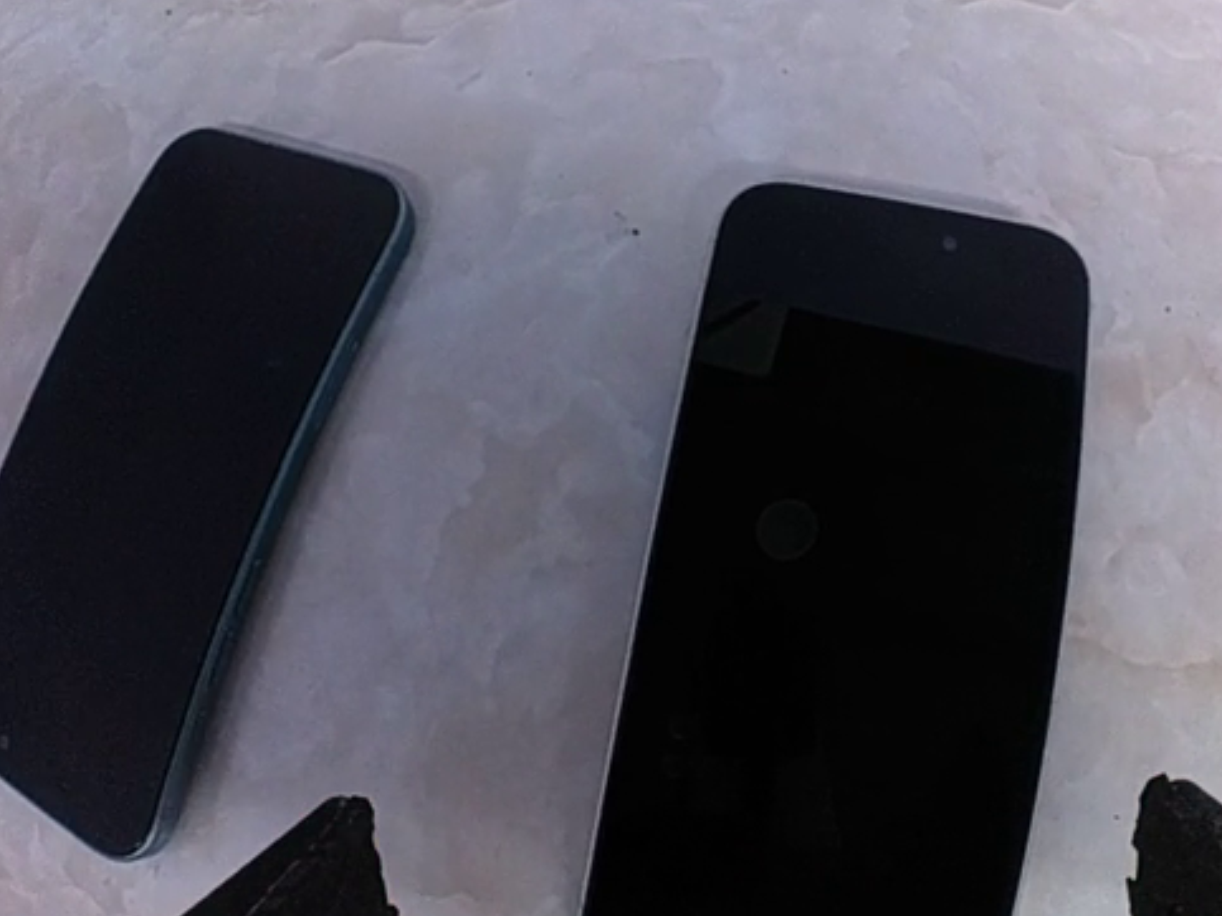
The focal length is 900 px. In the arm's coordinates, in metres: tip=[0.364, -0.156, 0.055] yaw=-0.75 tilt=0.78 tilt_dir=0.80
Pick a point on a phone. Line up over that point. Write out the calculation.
Phone: pixel (251, 256)
Spot straight below the gripper: (750, 809)
Error right in the picture ≈ -0.100 m
Error up in the picture ≈ 0.100 m
Picture right, in the arm's axes = (cos(yaw), sin(yaw)) = (cos(-0.75), sin(-0.75)) = (0.732, -0.682)
Picture up, in the arm's axes = (-sin(yaw), cos(yaw)) = (0.682, 0.732)
Move = error right × picture right + error up × picture up = -0.100 × (0.732, -0.682) + 0.100 × (0.682, 0.732) = (-0.005, 0.141) m
Goal = tip + move = (0.364, -0.156) + (-0.005, 0.141) = (0.359, -0.015) m
Distance to move = √((-0.005)² + 0.141²) = 0.141 m
Lined up already (within 0.02 m)? 0.141 ≥ 0.02, so no
